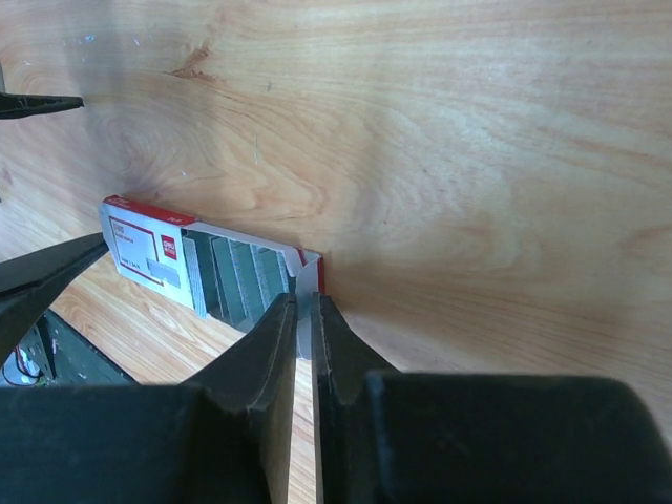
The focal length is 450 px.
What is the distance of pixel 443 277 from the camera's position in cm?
12.3

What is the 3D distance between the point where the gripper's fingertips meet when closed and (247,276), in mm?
22

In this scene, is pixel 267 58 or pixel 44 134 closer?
pixel 267 58

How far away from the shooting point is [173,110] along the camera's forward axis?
0.17 meters

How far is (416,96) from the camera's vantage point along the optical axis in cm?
11.0

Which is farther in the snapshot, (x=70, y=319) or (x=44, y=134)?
(x=70, y=319)

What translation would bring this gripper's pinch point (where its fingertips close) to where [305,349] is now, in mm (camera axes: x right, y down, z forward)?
(6, 16, 6)

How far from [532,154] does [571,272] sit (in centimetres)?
2.7

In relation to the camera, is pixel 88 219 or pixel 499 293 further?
pixel 88 219

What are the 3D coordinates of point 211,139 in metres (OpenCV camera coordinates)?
(-0.046, -0.041, 0.162)

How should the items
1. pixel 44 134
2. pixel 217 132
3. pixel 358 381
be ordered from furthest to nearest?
pixel 44 134 → pixel 217 132 → pixel 358 381

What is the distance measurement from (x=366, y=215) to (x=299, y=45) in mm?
51

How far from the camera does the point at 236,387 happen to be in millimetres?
73

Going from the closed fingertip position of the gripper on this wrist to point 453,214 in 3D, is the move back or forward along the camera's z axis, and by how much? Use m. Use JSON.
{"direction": "back", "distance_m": 0.033}

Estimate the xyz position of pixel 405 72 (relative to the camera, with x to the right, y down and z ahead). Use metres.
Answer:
(0.017, -0.043, 0.110)

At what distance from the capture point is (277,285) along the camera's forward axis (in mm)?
156

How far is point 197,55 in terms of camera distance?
0.497 ft

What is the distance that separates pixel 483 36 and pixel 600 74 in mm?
24

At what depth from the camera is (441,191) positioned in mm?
115

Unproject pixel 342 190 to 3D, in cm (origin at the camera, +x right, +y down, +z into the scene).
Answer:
(0.2, -1.8, 13.3)

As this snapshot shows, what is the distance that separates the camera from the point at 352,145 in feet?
0.41

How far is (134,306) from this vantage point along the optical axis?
0.841ft

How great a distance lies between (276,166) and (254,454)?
0.11m

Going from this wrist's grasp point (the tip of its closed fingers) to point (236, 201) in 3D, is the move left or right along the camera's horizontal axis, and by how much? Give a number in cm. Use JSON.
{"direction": "left", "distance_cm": 2.0}

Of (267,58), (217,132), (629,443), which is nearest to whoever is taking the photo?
(629,443)

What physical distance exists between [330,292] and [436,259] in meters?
0.04

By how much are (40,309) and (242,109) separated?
127 mm
